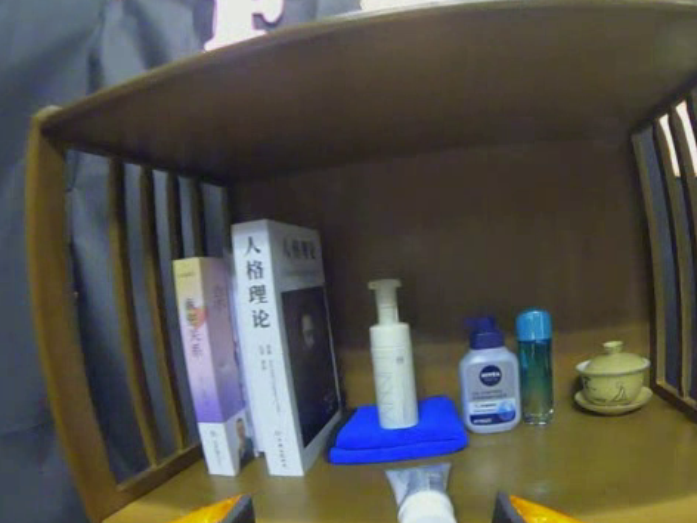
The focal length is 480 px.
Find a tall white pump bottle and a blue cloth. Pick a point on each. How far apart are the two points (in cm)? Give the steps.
Tall white pump bottle: pixel (392, 358), depth ≈ 50.3 cm
Blue cloth: pixel (437, 436), depth ≈ 45.0 cm
Offset across the image ≈ 9.3 cm
Depth offset = 50.3 − 45.0 = 5.3 cm
Straight-line distance = √(offset across the image² + depth offset²) = √(9.3² + 5.3²) = 10.7 cm
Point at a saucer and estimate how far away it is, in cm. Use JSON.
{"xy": [609, 409], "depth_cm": 47.6}
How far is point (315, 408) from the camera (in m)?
0.48
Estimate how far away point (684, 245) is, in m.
0.43
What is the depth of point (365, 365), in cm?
61.5
